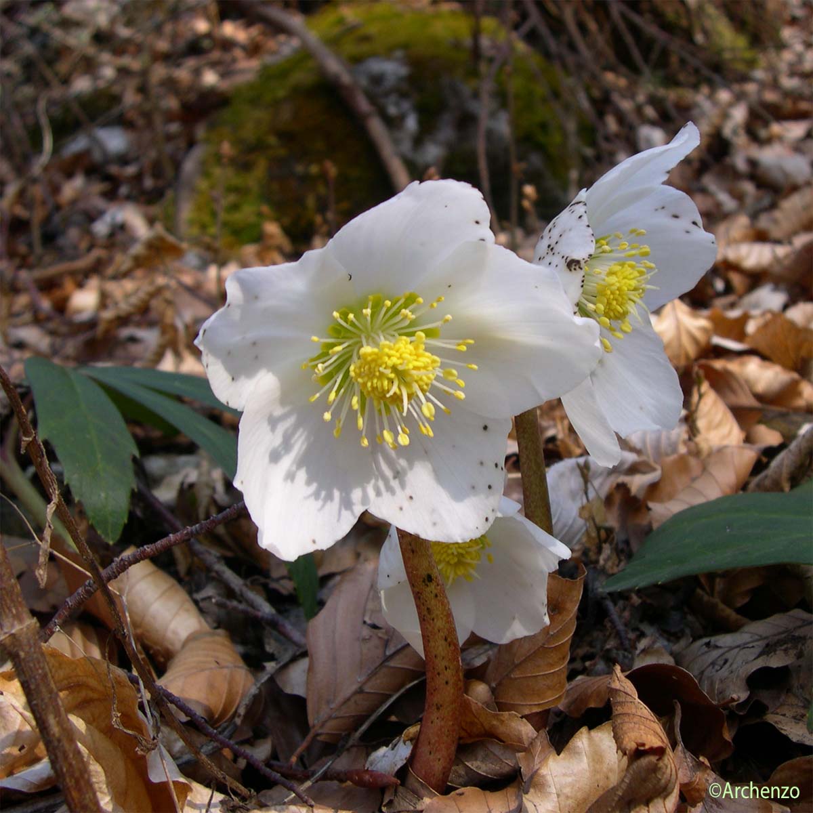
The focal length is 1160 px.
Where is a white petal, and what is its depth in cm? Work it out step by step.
Location: (297, 472)
Endpoints: (265, 379), (324, 547)
Size in pixels = √((324 − 265)² + (547 − 379)²) = 178 px
Actual size ≈ 3.3 cm
Depth = focal length × actual size / size in pixels = 1160 × 3.3 / 178 = 21.5 cm
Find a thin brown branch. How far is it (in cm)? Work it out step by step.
Location: (129, 562)
Endpoints: (40, 633), (243, 503)
Size in pixels = √((243 − 40)² + (633 − 503)²) = 241 px
Actual size ≈ 4.7 cm
Depth = focal length × actual size / size in pixels = 1160 × 4.7 / 241 = 22.6 cm
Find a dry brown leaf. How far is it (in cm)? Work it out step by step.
Location: (354, 656)
Endpoints: (335, 740), (370, 560)
Size in pixels = √((370 − 335)² + (740 − 560)²) = 183 px
Actual size ≈ 4.0 cm
Depth = focal length × actual size / size in pixels = 1160 × 4.0 / 183 = 25.4 cm
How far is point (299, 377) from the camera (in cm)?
21.9
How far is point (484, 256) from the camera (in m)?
0.206
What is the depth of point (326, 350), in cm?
22.1
